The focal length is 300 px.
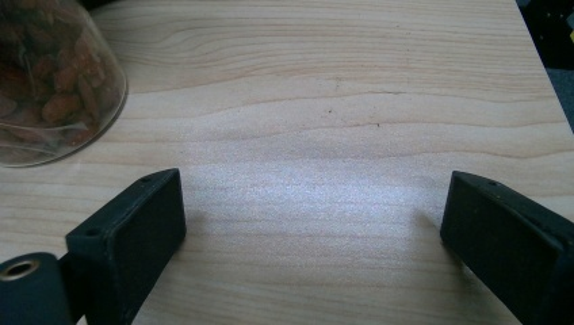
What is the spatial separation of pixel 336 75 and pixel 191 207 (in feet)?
0.367

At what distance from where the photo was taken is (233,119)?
0.541 feet

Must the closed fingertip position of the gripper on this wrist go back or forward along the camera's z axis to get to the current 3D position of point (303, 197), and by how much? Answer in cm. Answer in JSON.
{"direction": "forward", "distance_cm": 2.9}

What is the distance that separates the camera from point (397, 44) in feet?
0.612

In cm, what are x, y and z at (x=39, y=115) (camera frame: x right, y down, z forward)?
(-11.8, -2.3, 14.0)

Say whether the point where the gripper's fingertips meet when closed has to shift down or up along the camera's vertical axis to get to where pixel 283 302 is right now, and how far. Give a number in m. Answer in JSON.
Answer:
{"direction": "down", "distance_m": 0.051}

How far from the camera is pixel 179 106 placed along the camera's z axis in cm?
17.2

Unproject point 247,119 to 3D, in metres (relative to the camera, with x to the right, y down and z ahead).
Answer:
(-0.022, -0.024, 0.164)

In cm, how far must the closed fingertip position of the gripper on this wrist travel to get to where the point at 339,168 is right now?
3.9

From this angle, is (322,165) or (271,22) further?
(271,22)

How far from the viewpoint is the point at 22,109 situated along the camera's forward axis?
0.134 m

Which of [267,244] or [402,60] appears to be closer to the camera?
[267,244]

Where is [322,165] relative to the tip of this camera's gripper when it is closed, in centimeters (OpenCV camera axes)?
(0.9, -0.5, 3.7)

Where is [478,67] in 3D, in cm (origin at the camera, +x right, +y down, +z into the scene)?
(11.5, -5.7, 17.5)

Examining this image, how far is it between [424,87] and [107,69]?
0.177m

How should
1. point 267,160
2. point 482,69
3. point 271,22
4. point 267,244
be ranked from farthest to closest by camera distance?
point 271,22 > point 482,69 > point 267,160 > point 267,244

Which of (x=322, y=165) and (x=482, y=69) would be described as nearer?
(x=322, y=165)

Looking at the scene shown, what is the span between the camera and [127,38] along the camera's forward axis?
204 millimetres

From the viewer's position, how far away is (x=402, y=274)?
0.404 ft

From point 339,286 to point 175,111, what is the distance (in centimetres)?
12.8

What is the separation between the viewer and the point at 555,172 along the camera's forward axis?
0.141 metres

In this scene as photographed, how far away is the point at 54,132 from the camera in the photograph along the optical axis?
148 millimetres

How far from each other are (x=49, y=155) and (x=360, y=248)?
0.165m

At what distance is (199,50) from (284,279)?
0.500 ft

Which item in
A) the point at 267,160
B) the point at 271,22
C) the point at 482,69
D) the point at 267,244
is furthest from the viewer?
the point at 271,22

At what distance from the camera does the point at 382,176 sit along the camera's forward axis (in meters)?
0.144

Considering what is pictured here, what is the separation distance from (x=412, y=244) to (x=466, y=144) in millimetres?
63
